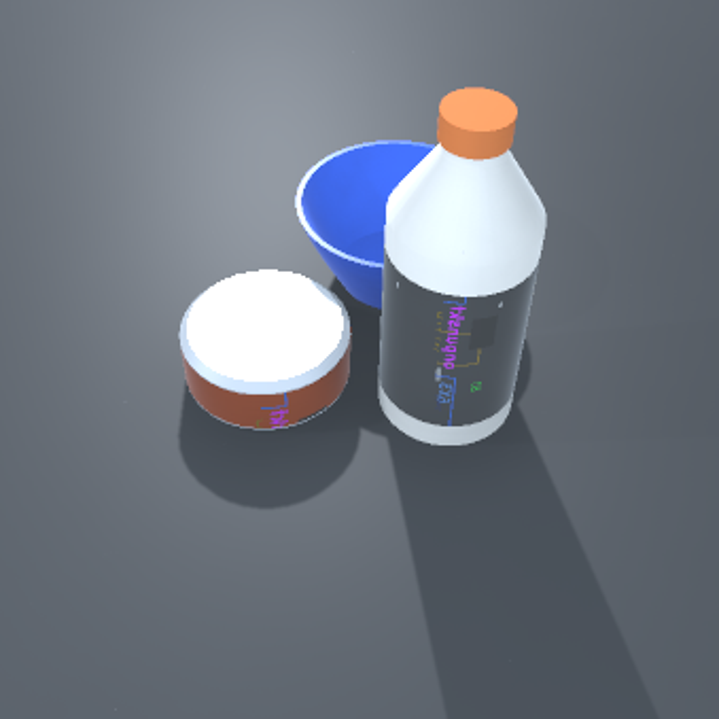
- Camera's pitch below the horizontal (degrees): 48
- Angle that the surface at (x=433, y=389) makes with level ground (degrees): 90
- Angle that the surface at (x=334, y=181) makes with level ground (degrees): 68
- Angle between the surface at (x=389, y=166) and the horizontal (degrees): 67
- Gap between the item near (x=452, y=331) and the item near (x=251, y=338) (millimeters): 15
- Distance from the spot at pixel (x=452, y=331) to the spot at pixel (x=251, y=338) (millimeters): 109
